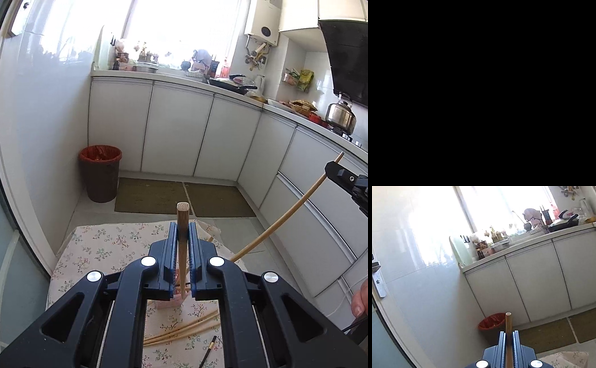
Prompt: Not the pixel distance, the real one: how far is the spot at x=576, y=231 from the spot at x=462, y=312, in cm? Roughly is fine.
Response: approx 109 centimeters

Prompt: does the spot at x=482, y=255 exceed 100 centimeters in distance from the camera
Response: Yes

Prompt: Camera distance of the spot at x=572, y=294, in cm? Roughly is fine.
Response: It's roughly 106 centimeters from the lens.

Prompt: Measure the spot at x=482, y=255 to the spot at x=572, y=294, straight line. In cm, please. Roughly is fine.
Response: The distance is about 107 centimeters.

Prompt: Which is the more distant of the spot at x=492, y=204 and the spot at x=576, y=231?
Response: The spot at x=492, y=204 sits farther back.

Prompt: The spot at x=548, y=260 — depth, in cm? Roughly is fine.
Response: Maybe 106 centimeters.

